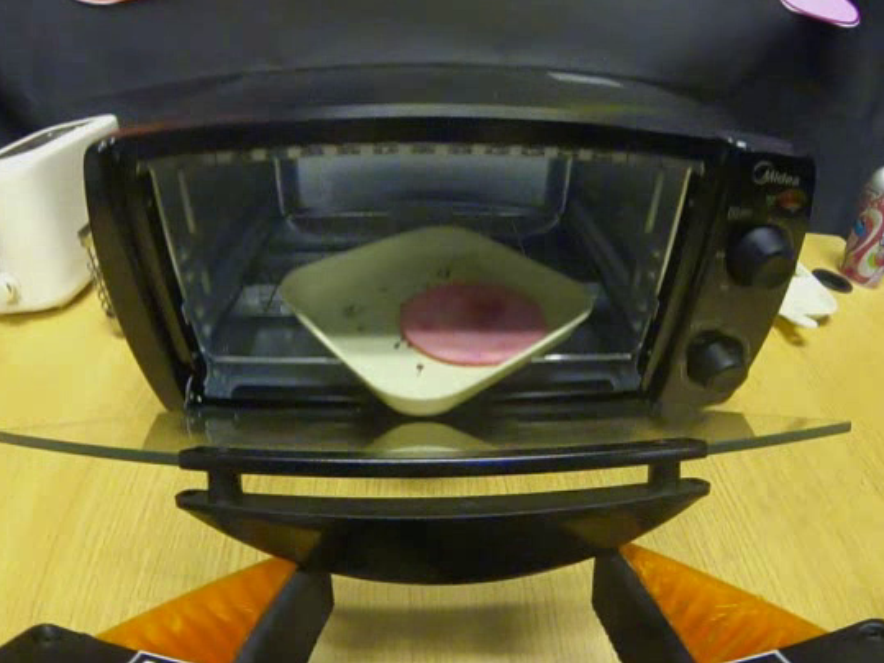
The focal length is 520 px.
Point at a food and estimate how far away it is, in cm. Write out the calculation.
Location: (468, 322)
Endpoints: (399, 324), (545, 324)
Apparent size = 545 - 399 = 146 px
Physical size ≈ 7.4 cm
Depth = focal length × physical size / apparent size = 520 × 7.4 / 146 = 26.4 cm
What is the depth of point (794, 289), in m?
0.412
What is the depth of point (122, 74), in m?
0.462
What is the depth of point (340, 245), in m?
0.366
